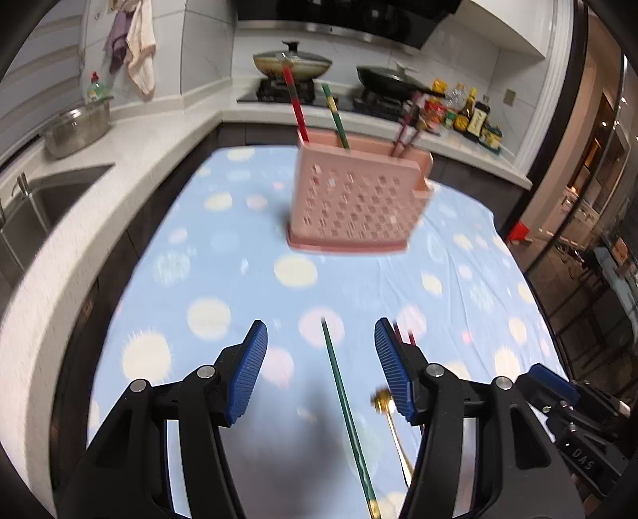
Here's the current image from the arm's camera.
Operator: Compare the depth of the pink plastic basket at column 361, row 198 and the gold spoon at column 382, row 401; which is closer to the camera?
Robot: the gold spoon
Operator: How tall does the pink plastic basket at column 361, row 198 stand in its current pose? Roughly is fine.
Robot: 141 millimeters
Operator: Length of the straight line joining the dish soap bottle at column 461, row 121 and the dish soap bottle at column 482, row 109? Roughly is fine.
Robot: 142 millimeters
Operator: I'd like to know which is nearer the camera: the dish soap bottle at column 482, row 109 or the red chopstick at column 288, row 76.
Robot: the red chopstick
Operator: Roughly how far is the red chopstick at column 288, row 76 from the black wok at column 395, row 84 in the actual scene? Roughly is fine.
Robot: 773 millimeters
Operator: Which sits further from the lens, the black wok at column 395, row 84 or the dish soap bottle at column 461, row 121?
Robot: the dish soap bottle
